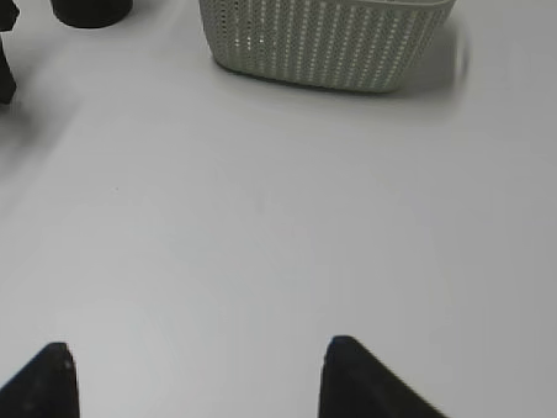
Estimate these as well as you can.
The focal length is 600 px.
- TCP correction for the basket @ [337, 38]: right: 11.0 cm, then up: 3.6 cm
